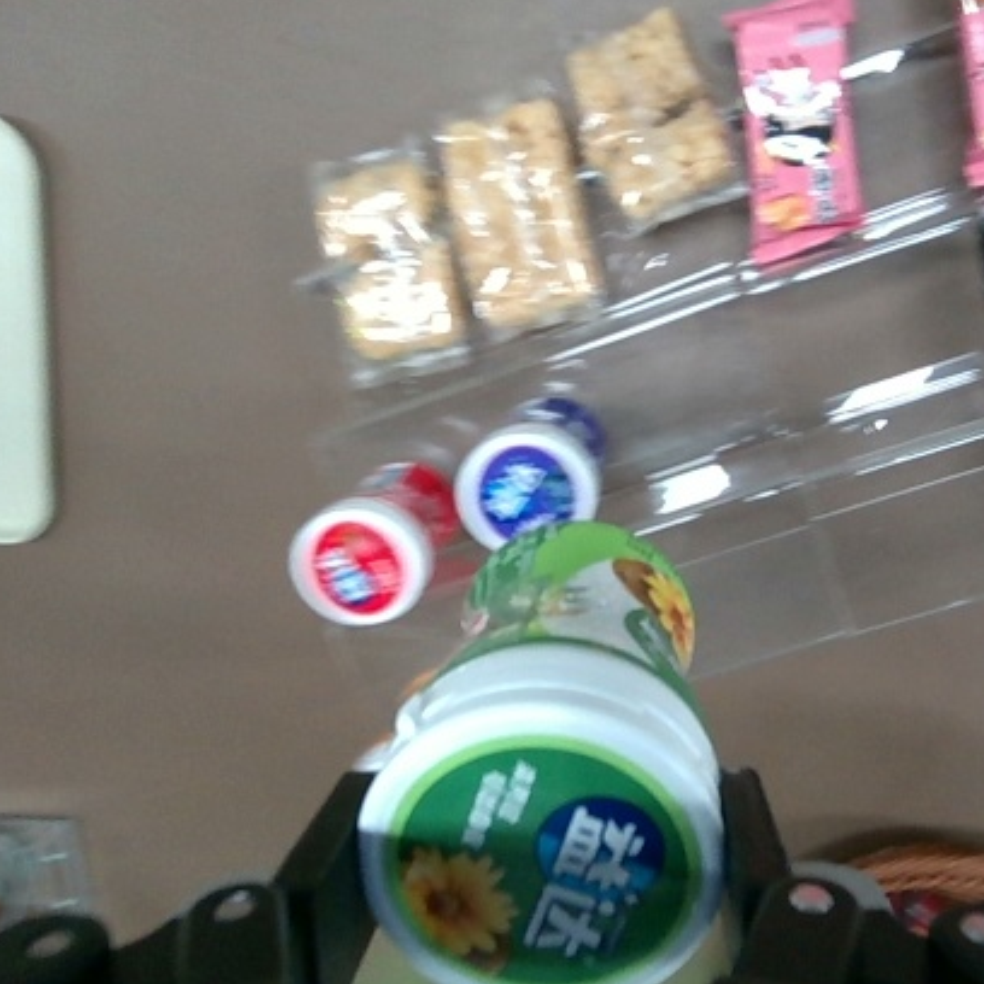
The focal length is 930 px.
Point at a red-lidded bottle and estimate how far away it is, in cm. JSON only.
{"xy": [358, 565], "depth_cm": 40.4}
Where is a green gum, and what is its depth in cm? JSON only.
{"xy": [548, 811], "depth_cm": 13.2}
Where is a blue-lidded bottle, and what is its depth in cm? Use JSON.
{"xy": [524, 488], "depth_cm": 38.7}
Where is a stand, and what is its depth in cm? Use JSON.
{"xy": [871, 488], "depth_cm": 54.4}
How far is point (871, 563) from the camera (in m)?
0.56
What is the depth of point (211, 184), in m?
0.53
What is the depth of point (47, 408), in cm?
57.9
